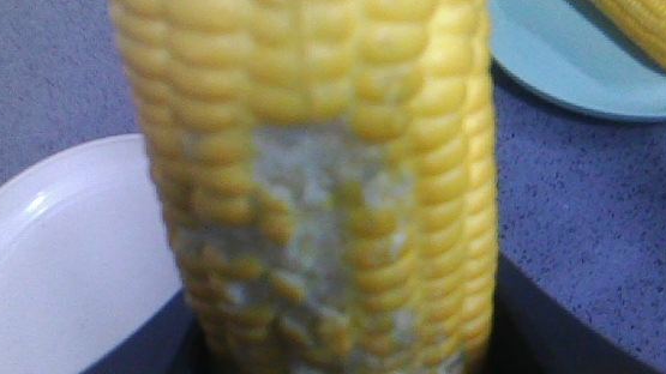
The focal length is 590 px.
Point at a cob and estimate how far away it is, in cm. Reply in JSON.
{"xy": [299, 18], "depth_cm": 6.5}
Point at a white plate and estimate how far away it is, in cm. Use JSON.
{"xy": [78, 267], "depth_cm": 33.9}
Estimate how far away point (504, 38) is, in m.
0.403
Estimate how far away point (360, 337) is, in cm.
8.0
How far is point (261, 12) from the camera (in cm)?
6.4
